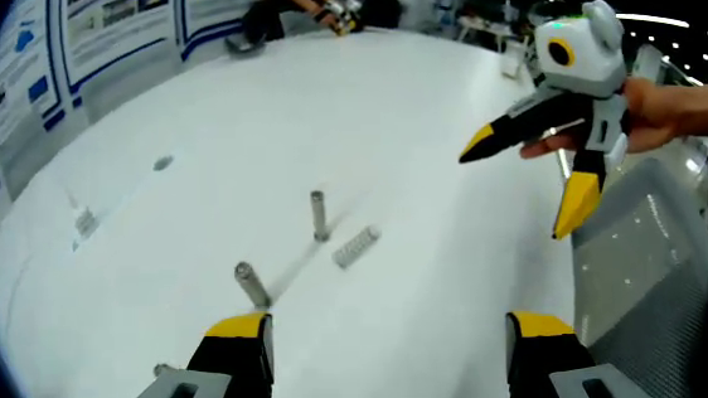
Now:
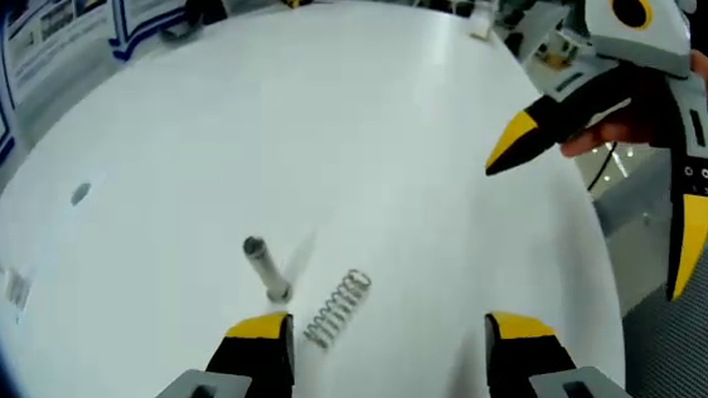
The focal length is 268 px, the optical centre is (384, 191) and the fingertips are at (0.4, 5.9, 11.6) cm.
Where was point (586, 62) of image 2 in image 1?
[539, 92]
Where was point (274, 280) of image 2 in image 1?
[322, 225]
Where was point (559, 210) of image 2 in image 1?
[530, 214]
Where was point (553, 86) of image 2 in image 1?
[513, 108]
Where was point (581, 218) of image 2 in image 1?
[547, 223]
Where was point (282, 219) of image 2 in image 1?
[329, 195]
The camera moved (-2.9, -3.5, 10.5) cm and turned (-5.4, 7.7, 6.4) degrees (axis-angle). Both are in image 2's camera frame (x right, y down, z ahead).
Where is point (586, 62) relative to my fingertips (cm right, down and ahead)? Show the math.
In image 1: (539, 92)
Lens distortion: too large to triangulate
Estimated depth ≈ 13.2 cm
Right of the camera ≈ 14.2 cm
Down from the camera ≈ -9.1 cm
Offset = (right, down, depth) - fingertips = (14.2, -9.1, 13.2) - (0.4, 5.9, 11.6) = (13.8, -15.0, 1.6) cm
Would closing now pinch that exact spot? no
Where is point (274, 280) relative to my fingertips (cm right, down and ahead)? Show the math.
In image 1: (322, 225)
Lens distortion: too large to triangulate
Estimated depth ≈ 12.7 cm
Right of the camera ≈ -5.8 cm
Down from the camera ≈ 4.7 cm
Offset = (right, down, depth) - fingertips = (-5.8, 4.7, 12.7) - (0.4, 5.9, 11.6) = (-6.2, -1.2, 1.1) cm
Would closing now pinch that exact spot? no
